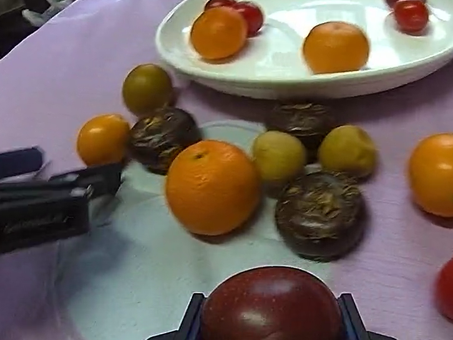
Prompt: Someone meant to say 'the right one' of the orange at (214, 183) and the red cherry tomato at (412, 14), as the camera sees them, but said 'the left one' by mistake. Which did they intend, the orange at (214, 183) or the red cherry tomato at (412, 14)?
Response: the red cherry tomato

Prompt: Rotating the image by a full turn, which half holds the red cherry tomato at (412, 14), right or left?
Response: right

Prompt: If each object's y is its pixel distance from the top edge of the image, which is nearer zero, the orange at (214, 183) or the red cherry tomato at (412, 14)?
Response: the red cherry tomato

